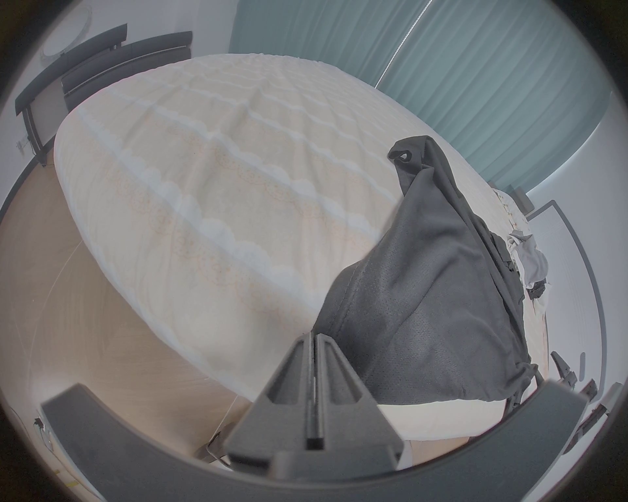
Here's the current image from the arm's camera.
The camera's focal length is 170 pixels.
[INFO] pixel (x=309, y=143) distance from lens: 17.6 centimeters.
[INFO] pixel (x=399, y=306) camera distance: 9.7 centimeters.
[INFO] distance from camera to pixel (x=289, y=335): 9.3 centimeters.
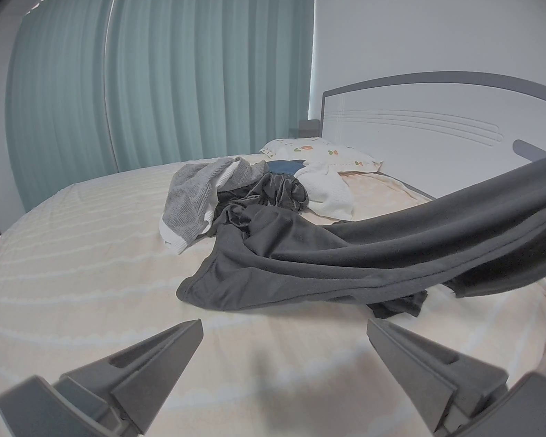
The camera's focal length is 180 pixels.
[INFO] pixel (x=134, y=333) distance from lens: 15.2 centimeters.
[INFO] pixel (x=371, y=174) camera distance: 72.4 centimeters.
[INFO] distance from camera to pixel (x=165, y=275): 23.9 centimeters.
